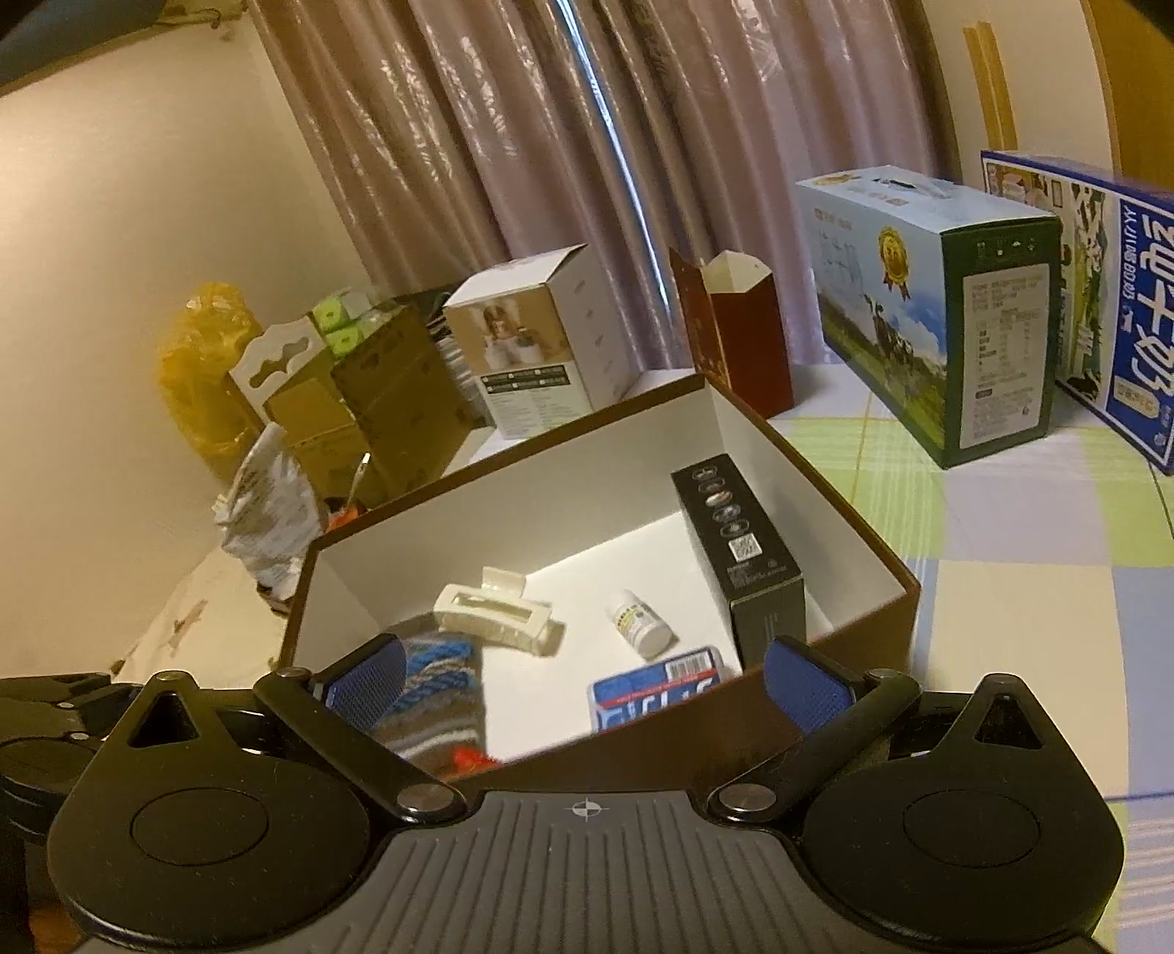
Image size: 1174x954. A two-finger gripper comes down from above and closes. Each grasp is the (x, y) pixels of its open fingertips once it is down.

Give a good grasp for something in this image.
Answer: [[611, 650], [664, 610]]

